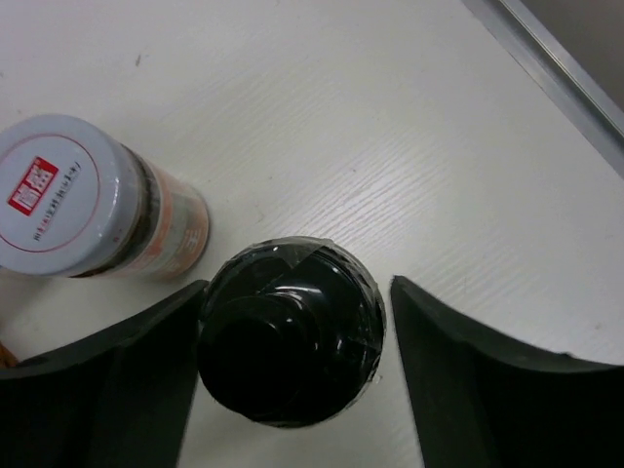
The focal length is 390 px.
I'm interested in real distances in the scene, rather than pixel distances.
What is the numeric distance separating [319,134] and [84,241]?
0.476 ft

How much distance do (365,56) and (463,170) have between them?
94mm

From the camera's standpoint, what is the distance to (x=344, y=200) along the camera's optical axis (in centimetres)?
22.8

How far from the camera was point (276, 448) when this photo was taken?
212 millimetres

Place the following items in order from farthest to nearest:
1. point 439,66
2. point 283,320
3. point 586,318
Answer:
point 439,66 → point 586,318 → point 283,320

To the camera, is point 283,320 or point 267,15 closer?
point 283,320

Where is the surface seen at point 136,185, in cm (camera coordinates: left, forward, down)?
(6.8, 14.7, -2.0)

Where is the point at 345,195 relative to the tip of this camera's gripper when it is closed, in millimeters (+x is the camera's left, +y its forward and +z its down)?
(-24, 79, -44)

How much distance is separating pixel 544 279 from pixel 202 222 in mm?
195

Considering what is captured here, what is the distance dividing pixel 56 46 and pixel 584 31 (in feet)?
1.14

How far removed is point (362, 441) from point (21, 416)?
190 mm

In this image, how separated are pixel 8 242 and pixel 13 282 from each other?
126 millimetres

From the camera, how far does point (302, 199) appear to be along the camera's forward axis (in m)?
0.23

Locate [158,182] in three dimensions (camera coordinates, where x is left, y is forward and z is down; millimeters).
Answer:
(68, 167, -24)

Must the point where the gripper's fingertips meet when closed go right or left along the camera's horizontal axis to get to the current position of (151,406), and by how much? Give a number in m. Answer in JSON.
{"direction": "left", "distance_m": 0.035}

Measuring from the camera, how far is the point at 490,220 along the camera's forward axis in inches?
8.69

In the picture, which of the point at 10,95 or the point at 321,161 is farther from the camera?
the point at 10,95

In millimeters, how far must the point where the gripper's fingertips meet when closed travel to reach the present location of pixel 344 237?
82

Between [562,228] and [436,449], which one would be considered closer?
[436,449]

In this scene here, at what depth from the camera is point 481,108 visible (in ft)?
0.76

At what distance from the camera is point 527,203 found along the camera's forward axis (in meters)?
0.22

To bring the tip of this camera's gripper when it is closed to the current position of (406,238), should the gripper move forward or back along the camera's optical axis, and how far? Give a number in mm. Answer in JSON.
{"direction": "forward", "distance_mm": 74}

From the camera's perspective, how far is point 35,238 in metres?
0.14

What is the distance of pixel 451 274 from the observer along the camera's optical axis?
218 mm

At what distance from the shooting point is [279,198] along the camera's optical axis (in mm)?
231

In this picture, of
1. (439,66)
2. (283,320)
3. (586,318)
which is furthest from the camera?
(439,66)

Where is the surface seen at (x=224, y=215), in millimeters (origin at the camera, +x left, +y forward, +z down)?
(54, 232, -13)
